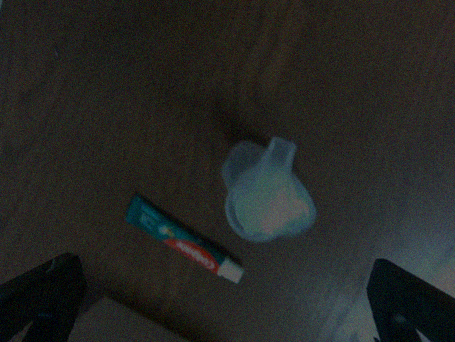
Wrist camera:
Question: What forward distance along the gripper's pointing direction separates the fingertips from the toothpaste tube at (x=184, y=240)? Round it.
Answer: 20 centimetres

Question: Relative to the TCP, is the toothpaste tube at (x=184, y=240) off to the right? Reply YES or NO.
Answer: NO

